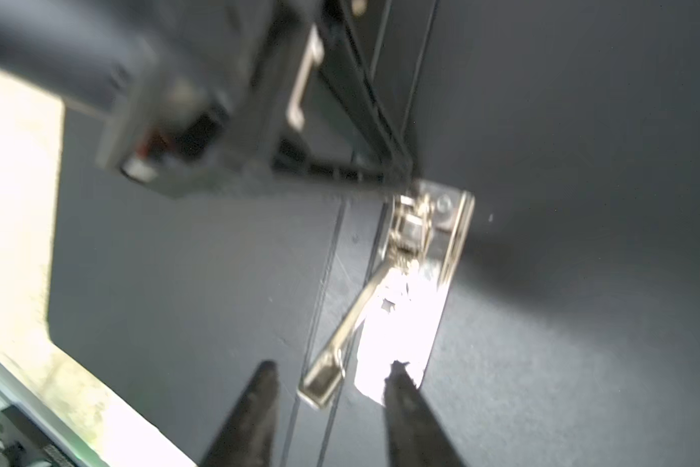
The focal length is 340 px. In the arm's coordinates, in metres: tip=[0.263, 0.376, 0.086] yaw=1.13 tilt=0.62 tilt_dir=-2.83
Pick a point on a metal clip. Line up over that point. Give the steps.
Metal clip: pixel (418, 270)
Where the gripper would land: (395, 302)
Offset right in the image ~ 0.011 m
Offset up in the image ~ 0.015 m
Image right, in the arm's axes = (cos(yaw), sin(yaw)) = (cos(1.13), sin(1.13)) = (0.427, 0.904)
Image up, in the arm's axes = (-sin(yaw), cos(yaw)) = (-0.904, 0.427)
Move = offset right * image right + offset up * image up = 0.011 * (0.427, 0.904) + 0.015 * (-0.904, 0.427) = (-0.009, 0.016) m
New position = tip + move = (0.263, 0.376) + (-0.009, 0.016) = (0.254, 0.392) m
Length of the move = sqrt((-0.009)**2 + 0.016**2) = 0.018 m
Already lined up (within 0.02 m)? 0.018 < 0.02, so yes
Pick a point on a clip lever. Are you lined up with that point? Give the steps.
Clip lever: pixel (324, 370)
Where the gripper would land: (395, 302)
Offset right in the image ~ -0.011 m
Offset up in the image ~ -0.009 m
Image right, in the arm's axes = (cos(yaw), sin(yaw)) = (cos(1.13), sin(1.13)) = (0.427, 0.904)
Image up, in the arm's axes = (-sin(yaw), cos(yaw)) = (-0.904, 0.427)
Move = offset right * image right + offset up * image up = -0.011 * (0.427, 0.904) + (-0.009) * (-0.904, 0.427) = (0.003, -0.014) m
New position = tip + move = (0.263, 0.376) + (0.003, -0.014) = (0.266, 0.362) m
Length of the move = sqrt(0.003**2 + (-0.014)**2) = 0.014 m
Lined up (within 0.02 m)? 0.014 < 0.02, so yes
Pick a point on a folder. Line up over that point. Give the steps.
Folder: pixel (611, 103)
Where the gripper would land: (395, 302)
Offset right in the image ~ 0.079 m
Offset up in the image ~ 0.079 m
Image right, in the arm's axes = (cos(yaw), sin(yaw)) = (cos(1.13), sin(1.13)) = (0.427, 0.904)
Image up, in the arm's axes = (-sin(yaw), cos(yaw)) = (-0.904, 0.427)
Move = offset right * image right + offset up * image up = 0.079 * (0.427, 0.904) + 0.079 * (-0.904, 0.427) = (-0.038, 0.105) m
New position = tip + move = (0.263, 0.376) + (-0.038, 0.105) = (0.225, 0.481) m
Length of the move = sqrt((-0.038)**2 + 0.105**2) = 0.112 m
Already lined up (within 0.02 m)? 0.112 >= 0.02, so no
